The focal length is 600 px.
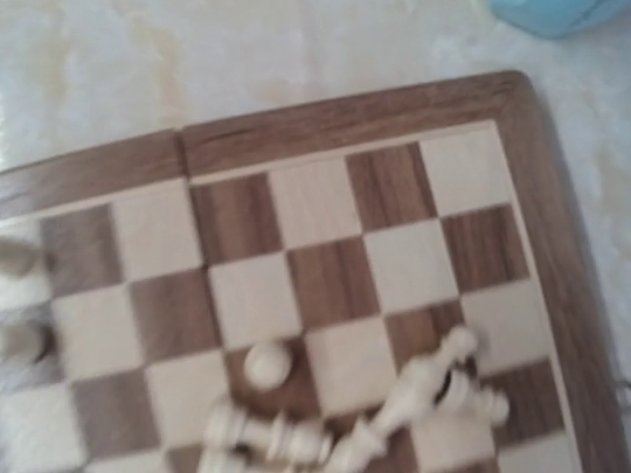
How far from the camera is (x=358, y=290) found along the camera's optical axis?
0.215m

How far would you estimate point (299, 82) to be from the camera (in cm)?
25.2

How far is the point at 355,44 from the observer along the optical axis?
0.256m

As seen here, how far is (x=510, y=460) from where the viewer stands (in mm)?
211

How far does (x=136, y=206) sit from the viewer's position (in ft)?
0.697

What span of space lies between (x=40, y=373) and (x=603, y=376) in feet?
0.701

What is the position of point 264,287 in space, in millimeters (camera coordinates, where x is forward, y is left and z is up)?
(212, 18, -18)

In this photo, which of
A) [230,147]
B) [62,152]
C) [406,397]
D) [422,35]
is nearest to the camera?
[406,397]

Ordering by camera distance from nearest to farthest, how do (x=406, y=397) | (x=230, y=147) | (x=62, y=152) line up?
(x=406, y=397) < (x=230, y=147) < (x=62, y=152)

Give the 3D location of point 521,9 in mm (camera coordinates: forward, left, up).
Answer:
(238, -88, 96)

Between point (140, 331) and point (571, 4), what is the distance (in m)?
0.208

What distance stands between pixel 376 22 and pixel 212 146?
0.328 feet

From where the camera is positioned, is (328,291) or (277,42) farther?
(277,42)

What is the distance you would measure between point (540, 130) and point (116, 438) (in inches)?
7.90

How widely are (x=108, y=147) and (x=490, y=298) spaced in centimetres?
15.4

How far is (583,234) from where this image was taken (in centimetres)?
25.2

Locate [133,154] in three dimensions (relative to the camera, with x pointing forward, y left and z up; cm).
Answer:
(21.5, 6.8, 3.1)

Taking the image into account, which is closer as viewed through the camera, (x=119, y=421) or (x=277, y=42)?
(x=119, y=421)

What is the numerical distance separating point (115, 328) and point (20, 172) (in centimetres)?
7.1

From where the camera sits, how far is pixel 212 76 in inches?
9.80

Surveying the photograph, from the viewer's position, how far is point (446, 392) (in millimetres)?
199

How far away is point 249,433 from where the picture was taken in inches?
7.61
